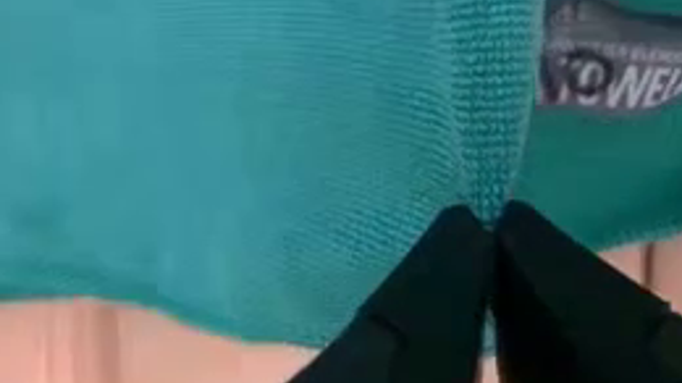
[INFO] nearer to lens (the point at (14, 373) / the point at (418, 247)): point at (418, 247)
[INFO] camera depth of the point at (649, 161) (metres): 0.189
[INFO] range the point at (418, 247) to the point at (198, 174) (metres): 0.093
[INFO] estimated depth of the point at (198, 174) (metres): 0.176
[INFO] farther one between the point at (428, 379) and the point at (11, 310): point at (11, 310)
